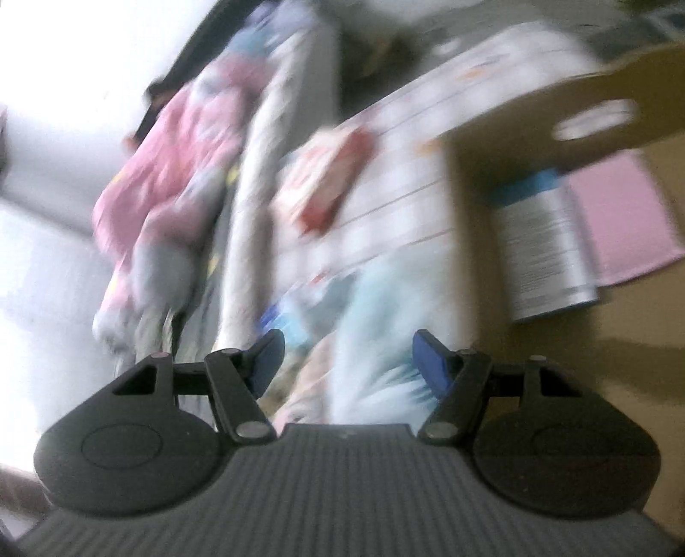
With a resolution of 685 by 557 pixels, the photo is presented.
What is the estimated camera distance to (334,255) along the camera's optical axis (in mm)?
468

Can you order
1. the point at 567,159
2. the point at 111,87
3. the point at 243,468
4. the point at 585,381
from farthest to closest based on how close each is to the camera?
the point at 111,87 → the point at 567,159 → the point at 585,381 → the point at 243,468

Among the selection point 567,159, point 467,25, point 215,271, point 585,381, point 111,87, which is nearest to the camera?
point 585,381

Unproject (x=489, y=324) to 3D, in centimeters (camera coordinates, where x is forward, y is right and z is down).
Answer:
(19.7, 9.5, 4.1)

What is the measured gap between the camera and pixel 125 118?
1892 millimetres

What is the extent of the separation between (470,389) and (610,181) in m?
0.250

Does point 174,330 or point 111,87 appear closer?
point 174,330

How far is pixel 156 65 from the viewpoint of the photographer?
5.075 feet

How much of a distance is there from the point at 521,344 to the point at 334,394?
166mm

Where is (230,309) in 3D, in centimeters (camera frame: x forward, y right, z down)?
(51.2, -19.8, 7.8)

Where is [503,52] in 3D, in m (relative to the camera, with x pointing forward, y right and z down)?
(0.363, 0.232, -0.316)

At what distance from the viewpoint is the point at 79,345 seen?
192.1cm

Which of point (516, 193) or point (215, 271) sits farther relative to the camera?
point (215, 271)

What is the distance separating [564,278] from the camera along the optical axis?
0.729ft

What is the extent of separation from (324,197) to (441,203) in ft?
0.629

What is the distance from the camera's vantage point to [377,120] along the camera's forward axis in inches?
20.13

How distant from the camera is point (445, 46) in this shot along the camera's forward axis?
1.162 meters

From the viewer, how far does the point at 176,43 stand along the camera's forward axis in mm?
1433

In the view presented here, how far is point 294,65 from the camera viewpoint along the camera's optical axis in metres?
0.903

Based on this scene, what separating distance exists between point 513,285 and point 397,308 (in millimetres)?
110

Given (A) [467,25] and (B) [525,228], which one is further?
(A) [467,25]

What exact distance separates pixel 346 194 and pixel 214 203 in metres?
0.443

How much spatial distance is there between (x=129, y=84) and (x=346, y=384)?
2.490 metres
